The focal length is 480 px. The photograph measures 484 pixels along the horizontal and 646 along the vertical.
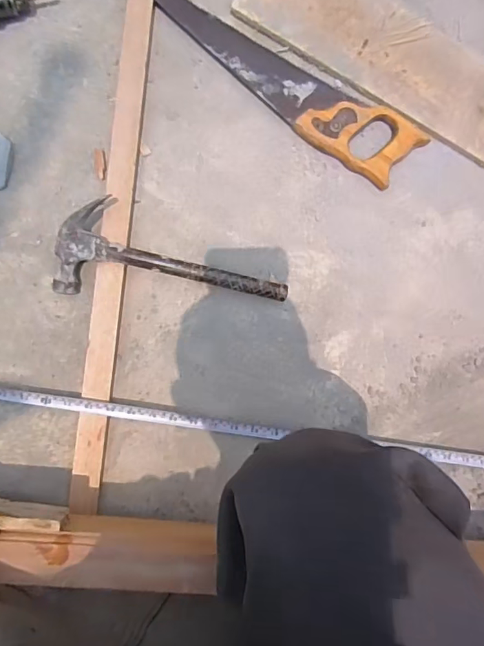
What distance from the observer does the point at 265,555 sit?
32.1cm

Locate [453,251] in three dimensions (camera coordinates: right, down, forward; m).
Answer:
(0.289, -0.099, 0.679)

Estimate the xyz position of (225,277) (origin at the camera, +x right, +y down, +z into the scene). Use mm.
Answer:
(-22, -57, 596)

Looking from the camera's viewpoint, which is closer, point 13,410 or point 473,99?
point 13,410

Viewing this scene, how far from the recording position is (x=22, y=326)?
1.922 ft

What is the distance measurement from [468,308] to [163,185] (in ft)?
1.457

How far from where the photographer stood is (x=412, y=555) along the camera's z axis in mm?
302

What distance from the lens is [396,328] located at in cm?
65.8

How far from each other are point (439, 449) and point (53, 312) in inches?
20.77

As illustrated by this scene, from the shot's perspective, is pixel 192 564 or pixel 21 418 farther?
pixel 21 418

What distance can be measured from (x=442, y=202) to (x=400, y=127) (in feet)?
0.384

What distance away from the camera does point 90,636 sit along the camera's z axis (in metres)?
0.564

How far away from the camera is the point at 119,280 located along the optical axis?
592 mm

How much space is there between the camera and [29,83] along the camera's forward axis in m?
0.614

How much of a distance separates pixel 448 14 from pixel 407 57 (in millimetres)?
106

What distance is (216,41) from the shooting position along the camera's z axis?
25.50 inches

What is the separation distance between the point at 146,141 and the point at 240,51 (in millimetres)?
180

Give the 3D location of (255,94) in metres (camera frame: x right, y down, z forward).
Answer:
(0.017, -0.309, 0.653)

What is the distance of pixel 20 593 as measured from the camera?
1.799 ft

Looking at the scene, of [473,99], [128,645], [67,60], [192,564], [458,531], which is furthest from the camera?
[473,99]

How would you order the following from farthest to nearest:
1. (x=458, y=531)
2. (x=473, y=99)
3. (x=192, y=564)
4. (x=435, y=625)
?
(x=473, y=99) > (x=192, y=564) > (x=458, y=531) > (x=435, y=625)

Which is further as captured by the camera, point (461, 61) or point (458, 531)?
point (461, 61)

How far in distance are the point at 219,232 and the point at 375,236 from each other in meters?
0.213
